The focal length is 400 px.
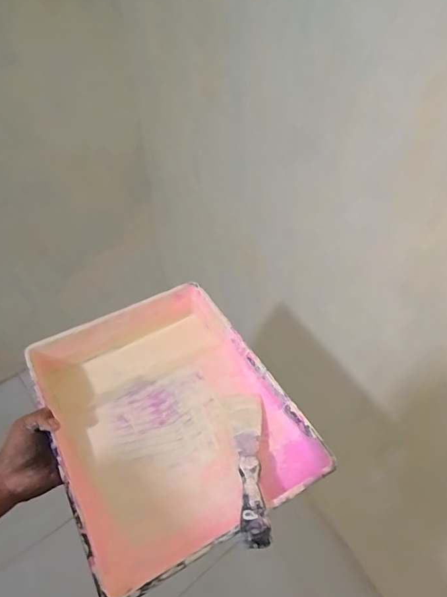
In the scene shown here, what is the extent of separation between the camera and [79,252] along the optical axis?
4.345 feet

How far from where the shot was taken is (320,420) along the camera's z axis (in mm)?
988

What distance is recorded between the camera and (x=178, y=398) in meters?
0.562

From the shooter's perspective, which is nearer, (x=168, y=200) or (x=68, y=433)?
(x=68, y=433)

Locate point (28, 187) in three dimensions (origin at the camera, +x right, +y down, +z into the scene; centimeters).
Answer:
(-48.1, -27.4, 97.9)

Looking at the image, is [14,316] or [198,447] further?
[14,316]

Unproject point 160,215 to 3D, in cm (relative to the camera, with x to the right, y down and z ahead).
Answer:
(-24.1, -31.9, 153.0)

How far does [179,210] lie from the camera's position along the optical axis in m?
1.498

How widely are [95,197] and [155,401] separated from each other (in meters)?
0.789

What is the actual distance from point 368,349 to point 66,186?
83.1cm

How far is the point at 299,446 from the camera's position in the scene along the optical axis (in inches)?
19.85

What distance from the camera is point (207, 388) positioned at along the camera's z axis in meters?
0.573

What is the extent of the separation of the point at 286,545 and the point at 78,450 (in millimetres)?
1037

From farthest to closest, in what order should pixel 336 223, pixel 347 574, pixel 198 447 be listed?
pixel 347 574 > pixel 336 223 > pixel 198 447

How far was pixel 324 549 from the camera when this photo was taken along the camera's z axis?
1.256 metres

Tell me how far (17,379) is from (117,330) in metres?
1.295

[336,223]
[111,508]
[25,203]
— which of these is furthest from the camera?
[25,203]

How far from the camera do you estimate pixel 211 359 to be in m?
0.612

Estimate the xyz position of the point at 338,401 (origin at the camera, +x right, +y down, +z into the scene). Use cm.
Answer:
(26.7, 23.8, 93.8)

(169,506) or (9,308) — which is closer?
(169,506)

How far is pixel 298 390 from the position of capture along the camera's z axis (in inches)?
39.95

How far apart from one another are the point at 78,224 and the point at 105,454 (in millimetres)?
884

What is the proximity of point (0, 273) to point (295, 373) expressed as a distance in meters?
0.966
